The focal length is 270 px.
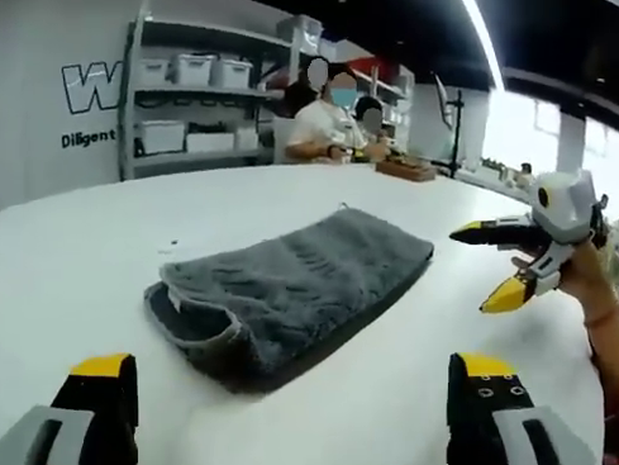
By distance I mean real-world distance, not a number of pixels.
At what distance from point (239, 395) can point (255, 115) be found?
3.165m

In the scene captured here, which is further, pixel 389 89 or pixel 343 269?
pixel 389 89

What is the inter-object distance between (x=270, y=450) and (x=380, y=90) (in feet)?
15.344

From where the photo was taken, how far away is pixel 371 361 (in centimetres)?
19.7

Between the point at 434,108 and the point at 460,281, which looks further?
the point at 434,108

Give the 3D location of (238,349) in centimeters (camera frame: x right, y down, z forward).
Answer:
(-4.7, 7.9, 16.5)

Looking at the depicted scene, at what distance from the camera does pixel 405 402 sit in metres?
0.158

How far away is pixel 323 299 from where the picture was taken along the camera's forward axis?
0.235 metres

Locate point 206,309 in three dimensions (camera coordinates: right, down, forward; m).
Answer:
(-0.074, 0.056, 0.180)

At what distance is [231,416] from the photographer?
0.448 ft

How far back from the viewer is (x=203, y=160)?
2.475 m

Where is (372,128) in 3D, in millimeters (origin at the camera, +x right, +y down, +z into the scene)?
(551, -889, 2147)

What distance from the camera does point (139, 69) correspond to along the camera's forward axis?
1.454 meters

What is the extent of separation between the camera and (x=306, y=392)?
0.165 metres

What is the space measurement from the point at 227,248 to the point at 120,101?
2.426 m

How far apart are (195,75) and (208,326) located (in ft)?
6.978

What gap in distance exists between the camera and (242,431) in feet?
0.418

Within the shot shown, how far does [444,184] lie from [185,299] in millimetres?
1472

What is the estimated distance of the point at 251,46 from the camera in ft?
7.228

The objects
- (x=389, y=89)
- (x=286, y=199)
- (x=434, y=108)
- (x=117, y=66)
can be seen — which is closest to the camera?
(x=286, y=199)

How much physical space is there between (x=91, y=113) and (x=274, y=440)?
2634mm

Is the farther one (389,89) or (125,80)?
(389,89)

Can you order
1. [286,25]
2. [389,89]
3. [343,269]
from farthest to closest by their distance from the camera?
[389,89] → [286,25] → [343,269]
